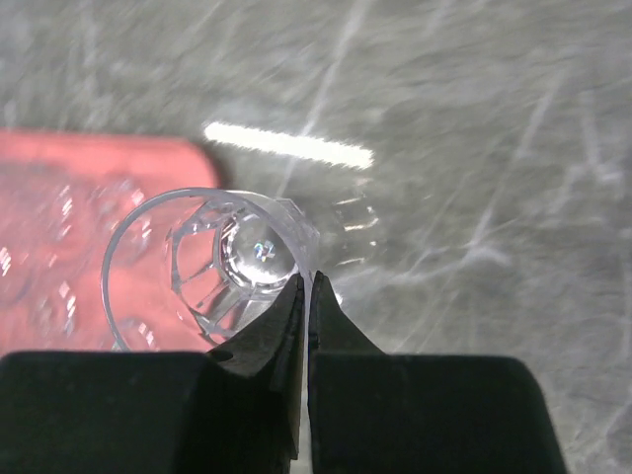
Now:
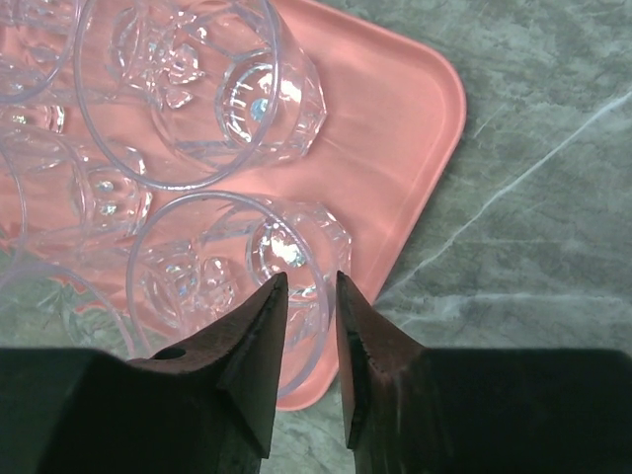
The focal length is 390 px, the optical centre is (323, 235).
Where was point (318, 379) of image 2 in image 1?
hidden
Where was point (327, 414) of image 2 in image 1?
hidden
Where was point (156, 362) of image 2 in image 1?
on the gripper
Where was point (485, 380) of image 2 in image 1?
on the gripper
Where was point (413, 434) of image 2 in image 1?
on the gripper
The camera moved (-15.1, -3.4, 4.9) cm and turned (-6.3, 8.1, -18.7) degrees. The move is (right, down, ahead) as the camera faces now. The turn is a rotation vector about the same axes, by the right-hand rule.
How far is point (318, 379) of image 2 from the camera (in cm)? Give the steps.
In image 1: hidden, so can't triangulate
Depth ≈ 23.5 cm
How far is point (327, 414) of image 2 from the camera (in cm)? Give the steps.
In image 1: hidden, so can't triangulate
Depth ≈ 24.4 cm
